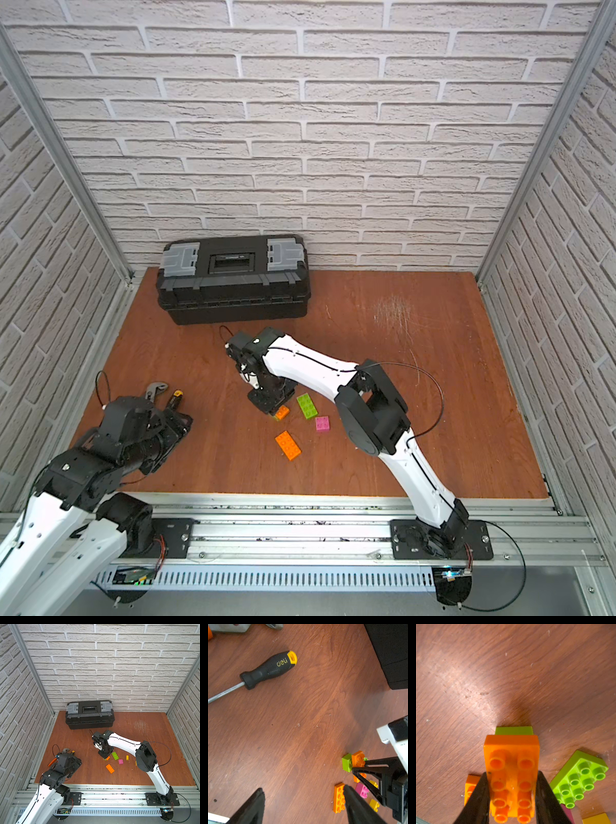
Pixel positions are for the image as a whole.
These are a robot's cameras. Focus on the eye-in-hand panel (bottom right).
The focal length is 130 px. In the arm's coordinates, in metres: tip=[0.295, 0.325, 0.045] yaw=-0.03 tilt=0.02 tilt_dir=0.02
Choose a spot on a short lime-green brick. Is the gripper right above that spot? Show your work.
Short lime-green brick: at (513, 730)
Where the gripper would land: (515, 780)
Error right in the picture ≈ -0.001 m
Error up in the picture ≈ 0.021 m
Picture right, in the arm's axes = (cos(yaw), sin(yaw)) = (cos(-0.03), sin(-0.03)) = (1.000, -0.030)
Picture up, in the arm's axes = (-sin(yaw), cos(yaw)) = (0.030, 1.000)
Move = error right * picture right + error up * picture up = -0.001 * (1.000, -0.030) + 0.021 * (0.030, 1.000) = (0.000, 0.021) m
Target = tip + move = (0.295, 0.325) + (0.000, 0.021) = (0.295, 0.346) m
Length of the move = sqrt(0.000^2 + 0.021^2) = 0.021 m
Lined up (within 0.02 m)? 0.021 >= 0.02, so no
